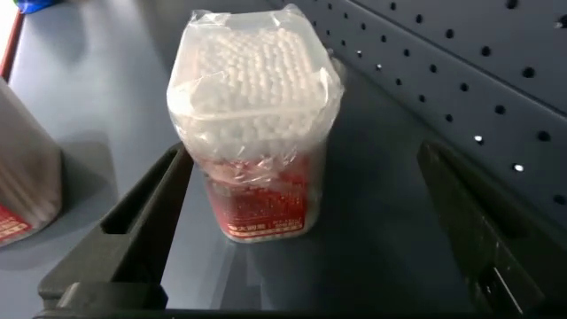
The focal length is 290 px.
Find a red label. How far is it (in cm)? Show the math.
Pixel: (259, 211)
Edge pixels: (215, 211), (307, 192)
Apparent size = sqrt((307 - 215)^2 + (211 - 192)^2) = 94 px
True size: about 4.4 cm
Distance = focal length * true size / apparent size = 290 * 4.4 / 94 = 13.6 cm
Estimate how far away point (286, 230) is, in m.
0.15
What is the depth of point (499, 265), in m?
0.07
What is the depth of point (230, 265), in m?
0.15
